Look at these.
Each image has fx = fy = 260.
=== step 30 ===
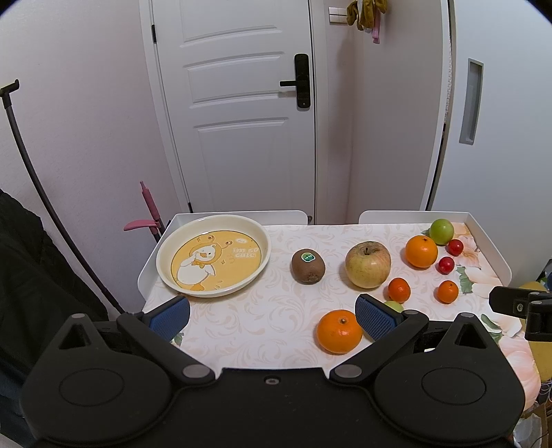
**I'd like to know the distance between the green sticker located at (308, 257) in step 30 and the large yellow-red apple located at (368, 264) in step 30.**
Roughly 9.4 centimetres in a straight line.

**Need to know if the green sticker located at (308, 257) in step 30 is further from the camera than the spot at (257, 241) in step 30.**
No.

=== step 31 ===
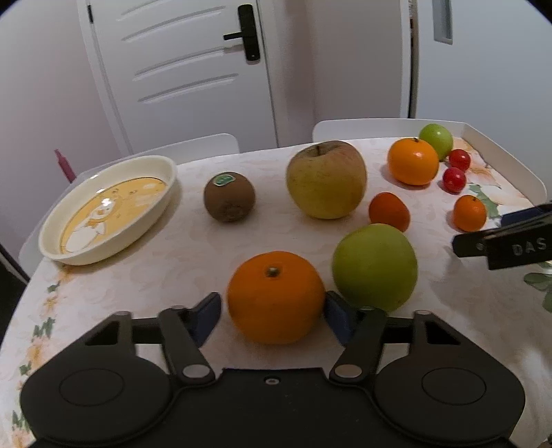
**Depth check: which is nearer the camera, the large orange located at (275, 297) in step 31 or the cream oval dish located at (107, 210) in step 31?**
The large orange is in front.

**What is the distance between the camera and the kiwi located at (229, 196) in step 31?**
I'd estimate 22.4 centimetres.

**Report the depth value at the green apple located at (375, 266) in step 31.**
13.3 centimetres or so.

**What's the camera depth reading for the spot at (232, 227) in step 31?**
Close to 23.9 centimetres.

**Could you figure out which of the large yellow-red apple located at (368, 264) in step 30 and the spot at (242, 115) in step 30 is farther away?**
Probably the spot at (242, 115) in step 30.

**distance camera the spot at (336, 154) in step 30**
Depth: 129.2 centimetres.

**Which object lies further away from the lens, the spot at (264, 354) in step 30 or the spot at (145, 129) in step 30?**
The spot at (145, 129) in step 30 is further away.

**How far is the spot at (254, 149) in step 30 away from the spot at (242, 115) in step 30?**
The distance is about 19.4 centimetres.

